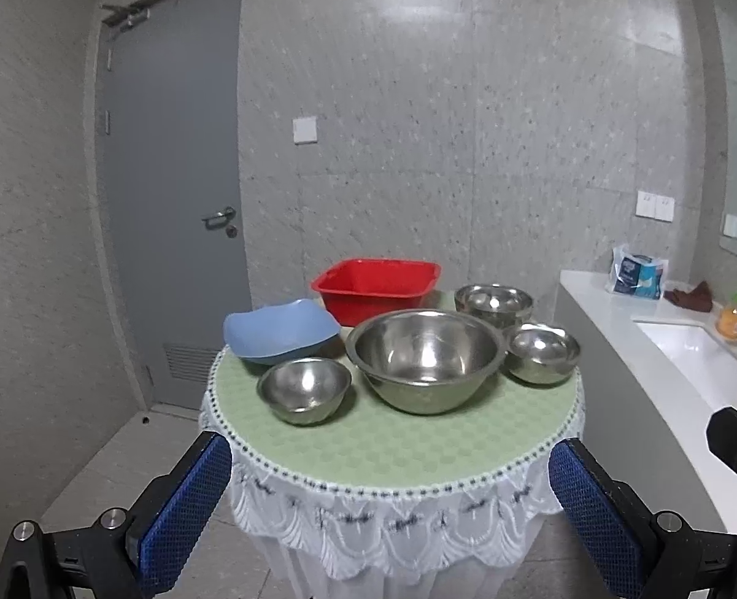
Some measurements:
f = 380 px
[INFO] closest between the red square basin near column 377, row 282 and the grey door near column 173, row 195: the red square basin
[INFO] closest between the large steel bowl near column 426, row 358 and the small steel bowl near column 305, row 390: the small steel bowl
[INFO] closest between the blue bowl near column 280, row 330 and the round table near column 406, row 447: the round table
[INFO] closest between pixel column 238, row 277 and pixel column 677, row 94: pixel column 677, row 94
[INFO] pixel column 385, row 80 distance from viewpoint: 1103 mm
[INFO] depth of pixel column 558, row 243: 1171 mm
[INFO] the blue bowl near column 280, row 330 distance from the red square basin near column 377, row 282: 267 mm
